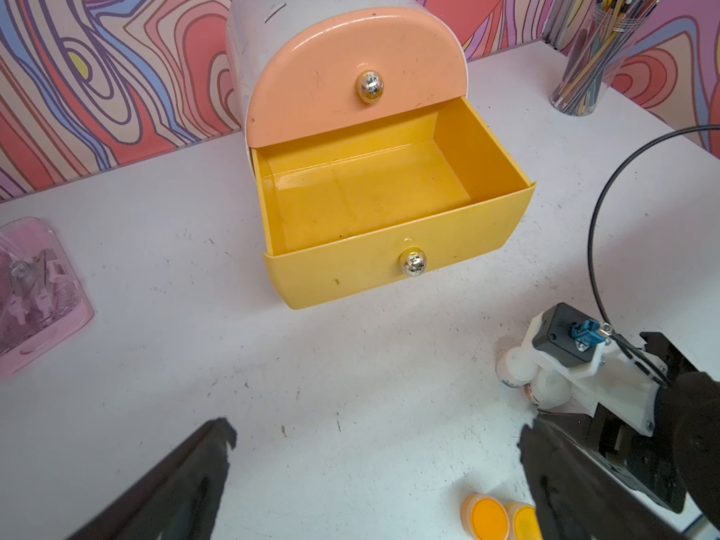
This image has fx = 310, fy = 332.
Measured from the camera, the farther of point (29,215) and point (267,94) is point (29,215).
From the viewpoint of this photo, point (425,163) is 374 millimeters away.
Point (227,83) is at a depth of 532 millimeters.
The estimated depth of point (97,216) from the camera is 475 millimeters.
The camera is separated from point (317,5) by 240 millimeters.
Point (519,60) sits 659 millimeters from the camera.
